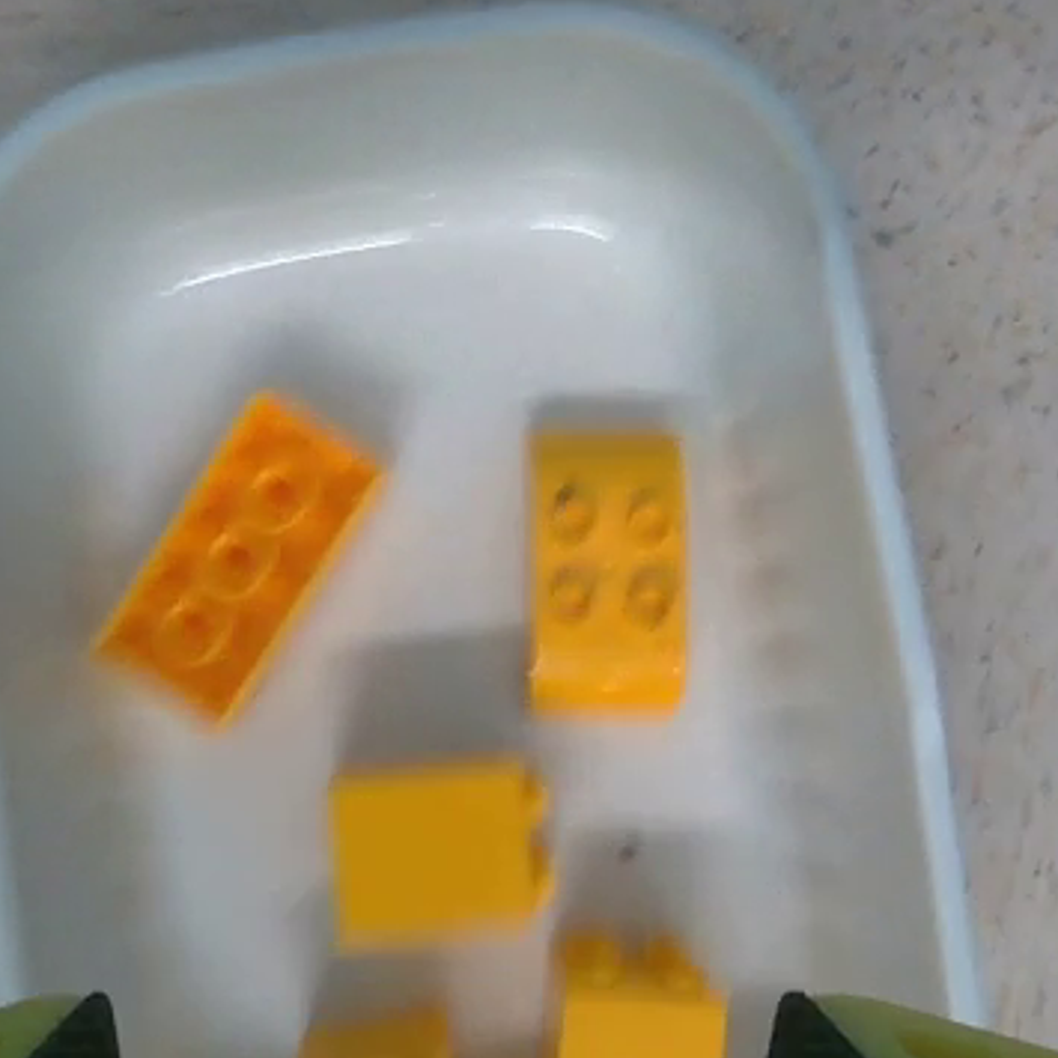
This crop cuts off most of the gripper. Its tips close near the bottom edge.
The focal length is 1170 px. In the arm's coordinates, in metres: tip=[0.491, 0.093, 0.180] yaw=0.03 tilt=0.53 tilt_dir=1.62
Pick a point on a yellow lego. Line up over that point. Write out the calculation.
Yellow lego: pixel (287, 487)
Where the gripper would land: (448, 849)
Gap right in the picture ≈ -0.033 m
Gap up in the picture ≈ 0.073 m
Picture right, in the arm's axes = (cos(yaw), sin(yaw)) = (cos(0.03), sin(0.03)) = (1.000, 0.030)
Picture up, in the arm's axes = (-sin(yaw), cos(yaw)) = (-0.030, 1.000)
Move = gap right × picture right + gap up × picture up = -0.033 × (1.000, 0.030) + 0.073 × (-0.030, 1.000) = (-0.035, 0.072) m
Target = tip + move = (0.491, 0.093) + (-0.035, 0.072) = (0.456, 0.165) m
Distance to move = √((-0.035)² + 0.072²) = 0.080 m
Lined up already (within 0.02 m)? 0.080 ≥ 0.02, so no
